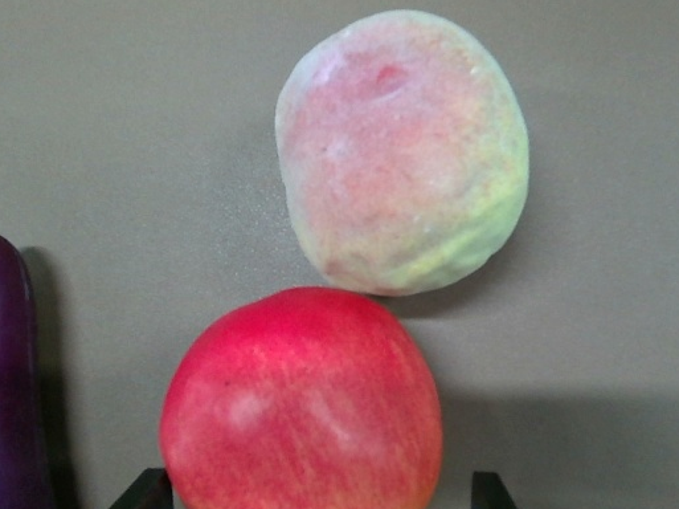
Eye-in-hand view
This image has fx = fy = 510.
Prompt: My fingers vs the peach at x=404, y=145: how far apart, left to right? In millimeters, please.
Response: Roughly 21 mm right.

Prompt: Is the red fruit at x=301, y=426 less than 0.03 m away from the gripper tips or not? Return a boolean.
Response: False

